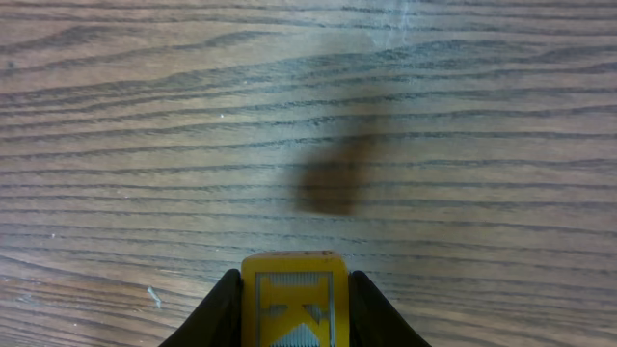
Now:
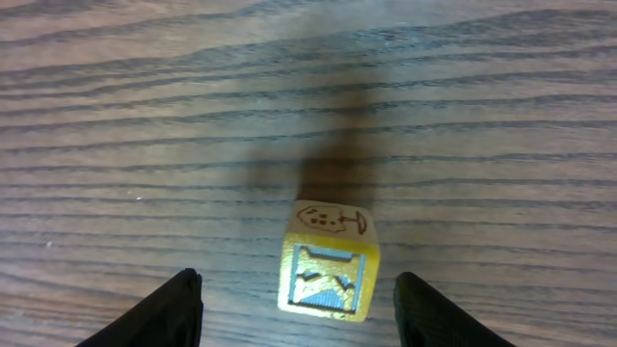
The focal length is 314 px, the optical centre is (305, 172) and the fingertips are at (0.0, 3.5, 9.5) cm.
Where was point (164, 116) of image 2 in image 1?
[145, 128]
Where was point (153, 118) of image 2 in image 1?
[137, 129]
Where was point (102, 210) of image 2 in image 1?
[96, 207]
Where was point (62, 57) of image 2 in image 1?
[65, 80]
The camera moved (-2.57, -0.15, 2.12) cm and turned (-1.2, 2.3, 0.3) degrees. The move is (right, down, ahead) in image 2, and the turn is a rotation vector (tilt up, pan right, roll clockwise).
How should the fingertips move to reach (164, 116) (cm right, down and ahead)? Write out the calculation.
Match in image 1: (145, 128)
Lens distortion: small
Without the rotation = (145, 128) rotated by (1.2, -2.3, -0.3) degrees = (128, 121)
Parallax in x = 128 - 164 = -36 px
Pixels from centre = 128 - 305 = -177 px
Depth = (focal length * move right - pixels from centre * move ahead) / parallax = (314 * (-2.57) - (-177) * 2.12) / (-36) = (-806.98 - (-375.24)) / (-36) = -431.74 / (-36) = 12.0 cm
Right of the camera = (x - centre x) * depth / focal length = (164 - 305) * 12.0 / 314 = -5.4 cm
Down from the camera = (y - centre y) * depth / focal length = (116 - 172) * 12.0 / 314 = -2.1 cm
From the fingertips = (right, down, depth) - fingertips = (-5.4, -2.1, 12.0) - (0.0, 3.5, 9.5) = (-5.4, -5.6, 2.5) cm
Between the fingers? no
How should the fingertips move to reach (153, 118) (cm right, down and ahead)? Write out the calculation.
Match in image 1: (137, 129)
Lens distortion: small
Without the rotation = (137, 129) rotated by (1.2, -2.3, -0.3) degrees = (120, 122)
Parallax in x = 120 - 153 = -33 px
Pixels from centre = 120 - 305 = -185 px
Depth = (focal length * move right - pixels from centre * move ahead) / parallax = (314 * (-2.57) - (-185) * 2.12) / (-33) = (-806.98 - (-392.2)) / (-33) = -414.78 / (-33) = 12.6 cm
Right of the camera = (x - centre x) * depth / focal length = (153 - 305) * 12.6 / 314 = -6.1 cm
Down from the camera = (y - centre y) * depth / focal length = (118 - 172) * 12.6 / 314 = -2.2 cm
From the fingertips = (right, down, depth) - fingertips = (-6.1, -2.2, 12.6) - (0.0, 3.5, 9.5) = (-6.1, -5.7, 3.1) cm
Between the fingers? no
